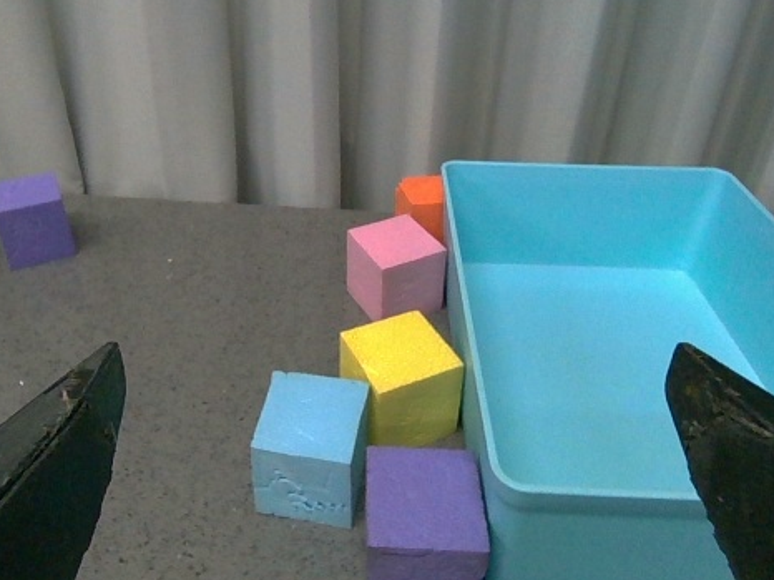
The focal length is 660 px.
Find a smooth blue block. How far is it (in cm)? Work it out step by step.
Pixel: (311, 437)
Opposite edges: (300, 520), (317, 376)
Span in pixels = √((317 − 300)² + (520 − 376)²) = 145 px
Physical span ≈ 8.3 cm
Distance = focal length × physical span ÷ span in pixels = 660 × 8.3 ÷ 145 = 37.8 cm
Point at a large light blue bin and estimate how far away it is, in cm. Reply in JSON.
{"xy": [587, 270], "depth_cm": 59.9}
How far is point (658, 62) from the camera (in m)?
0.665
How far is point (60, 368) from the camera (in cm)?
49.7
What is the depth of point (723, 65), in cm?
61.4
